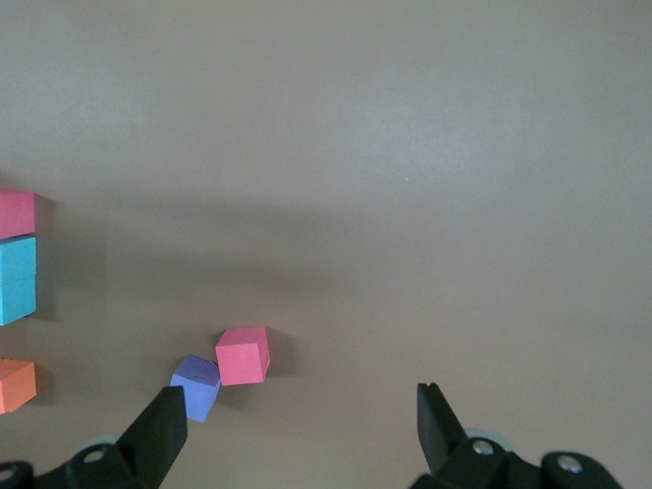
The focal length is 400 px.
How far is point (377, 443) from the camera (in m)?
0.615
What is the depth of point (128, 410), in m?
0.629
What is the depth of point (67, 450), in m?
0.649
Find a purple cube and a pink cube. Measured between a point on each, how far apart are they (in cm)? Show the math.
Purple cube: pixel (198, 374), depth ~ 56.8 cm
Pink cube: pixel (240, 348), depth ~ 53.3 cm
Difference across the image ~ 8.4 cm
Depth difference = 56.8 - 53.3 = 3.5 cm
Straight-line distance = sqrt(difference across the image**2 + depth difference**2) = sqrt(8.4**2 + 3.5**2) = 9.1 cm
